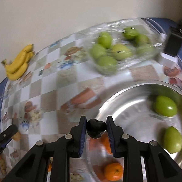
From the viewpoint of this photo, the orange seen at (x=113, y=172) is 11.7 centimeters away.
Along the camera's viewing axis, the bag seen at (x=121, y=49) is 20.0 centimeters out.
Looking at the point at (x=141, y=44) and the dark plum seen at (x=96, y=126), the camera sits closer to the dark plum seen at (x=96, y=126).
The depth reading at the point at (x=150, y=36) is 19.9 centimeters.
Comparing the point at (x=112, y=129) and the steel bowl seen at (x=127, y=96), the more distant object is the steel bowl seen at (x=127, y=96).
